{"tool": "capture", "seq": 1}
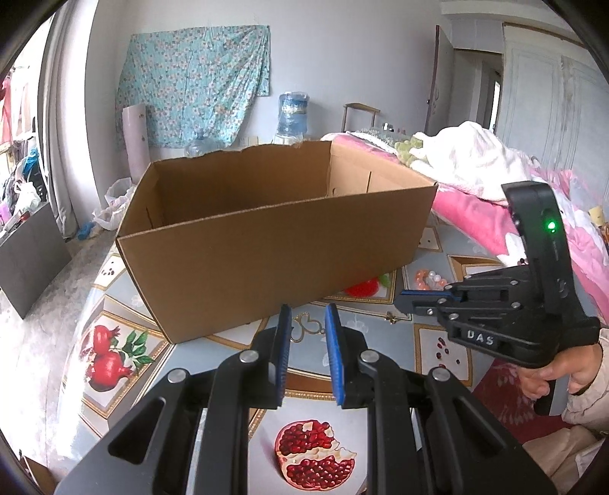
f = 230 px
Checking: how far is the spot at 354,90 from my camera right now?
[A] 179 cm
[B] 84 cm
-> A
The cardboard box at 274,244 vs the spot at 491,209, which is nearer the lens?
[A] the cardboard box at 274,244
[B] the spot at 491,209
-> A
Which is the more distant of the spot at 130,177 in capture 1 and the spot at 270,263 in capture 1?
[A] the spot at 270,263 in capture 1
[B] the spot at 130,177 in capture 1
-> B
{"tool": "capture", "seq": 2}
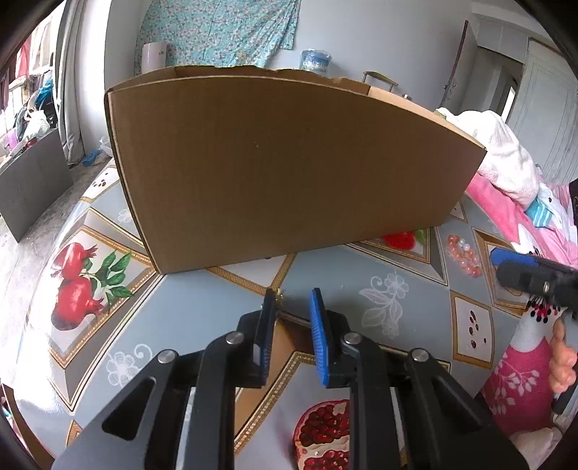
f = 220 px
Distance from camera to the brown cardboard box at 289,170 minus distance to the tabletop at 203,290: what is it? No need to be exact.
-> -3 cm
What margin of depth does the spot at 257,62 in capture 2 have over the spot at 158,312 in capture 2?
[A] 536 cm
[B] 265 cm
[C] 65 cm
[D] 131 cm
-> D
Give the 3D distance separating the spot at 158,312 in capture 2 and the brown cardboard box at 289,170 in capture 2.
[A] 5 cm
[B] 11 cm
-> B
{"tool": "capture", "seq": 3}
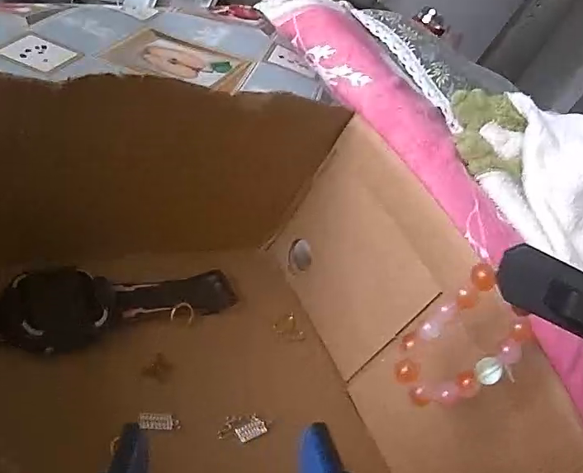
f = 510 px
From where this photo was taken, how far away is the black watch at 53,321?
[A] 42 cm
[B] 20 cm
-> B
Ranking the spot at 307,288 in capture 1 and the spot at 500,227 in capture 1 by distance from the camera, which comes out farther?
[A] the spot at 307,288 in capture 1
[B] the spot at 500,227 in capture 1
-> B
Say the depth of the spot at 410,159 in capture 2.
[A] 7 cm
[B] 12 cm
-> B
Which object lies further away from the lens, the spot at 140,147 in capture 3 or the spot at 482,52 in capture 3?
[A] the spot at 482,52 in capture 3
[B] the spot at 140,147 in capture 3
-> A
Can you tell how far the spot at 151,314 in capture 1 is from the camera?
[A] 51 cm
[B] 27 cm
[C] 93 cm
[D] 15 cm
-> D
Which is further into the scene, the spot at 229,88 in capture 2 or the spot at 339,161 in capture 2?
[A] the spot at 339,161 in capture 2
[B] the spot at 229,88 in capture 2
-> A
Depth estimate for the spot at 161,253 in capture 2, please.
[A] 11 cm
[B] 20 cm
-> A
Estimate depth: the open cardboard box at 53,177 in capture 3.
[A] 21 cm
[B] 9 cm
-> A
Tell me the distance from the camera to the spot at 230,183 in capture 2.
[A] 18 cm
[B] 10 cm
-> B
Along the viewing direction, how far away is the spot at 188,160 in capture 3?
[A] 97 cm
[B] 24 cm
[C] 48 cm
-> B
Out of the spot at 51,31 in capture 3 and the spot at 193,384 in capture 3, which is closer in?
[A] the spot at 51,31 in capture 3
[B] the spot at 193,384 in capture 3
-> B
